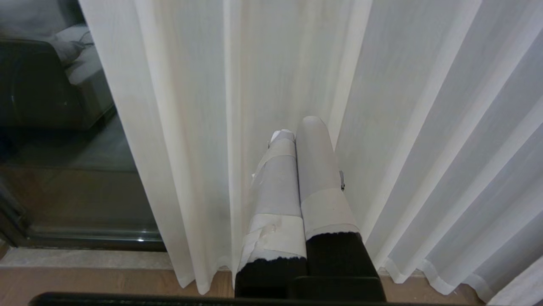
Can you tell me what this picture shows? Two gripper fingers wrapped in pale material with black bases point toward sheer white curtains, beside dark glass that shows a dim view of what looks like a sofa or other padded furniture.
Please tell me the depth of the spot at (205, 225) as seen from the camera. 85.2 cm
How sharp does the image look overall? Fairly soft and slightly blurry
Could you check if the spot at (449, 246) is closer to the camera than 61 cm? no
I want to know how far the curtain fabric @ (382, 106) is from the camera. 59.8 cm
